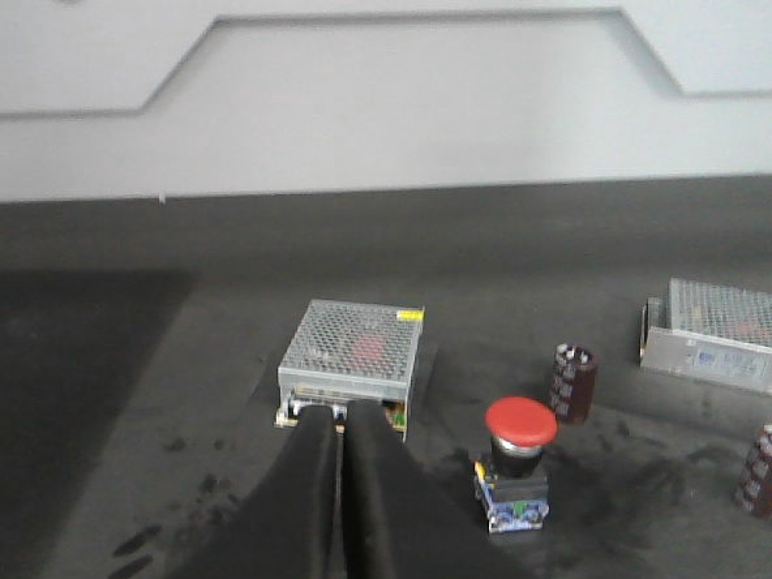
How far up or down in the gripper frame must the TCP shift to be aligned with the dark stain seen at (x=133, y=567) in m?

down by 0.218

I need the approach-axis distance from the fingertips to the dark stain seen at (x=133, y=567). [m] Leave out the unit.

0.187

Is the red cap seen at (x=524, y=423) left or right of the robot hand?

right

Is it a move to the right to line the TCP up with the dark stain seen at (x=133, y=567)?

no

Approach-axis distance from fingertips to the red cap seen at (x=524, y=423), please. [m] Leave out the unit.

0.206

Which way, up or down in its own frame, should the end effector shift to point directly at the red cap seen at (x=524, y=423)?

down

